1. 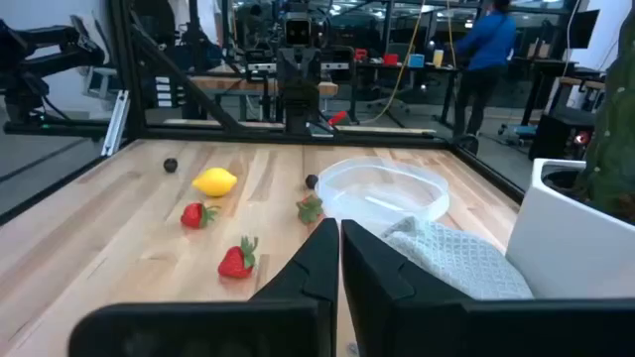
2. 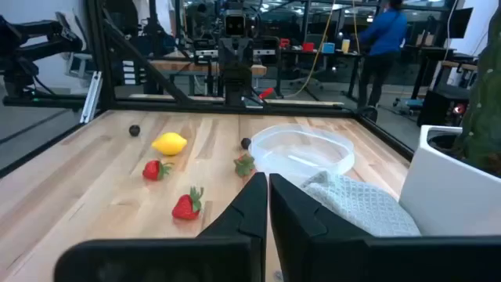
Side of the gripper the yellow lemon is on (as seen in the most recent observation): left
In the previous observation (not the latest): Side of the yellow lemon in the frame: left.
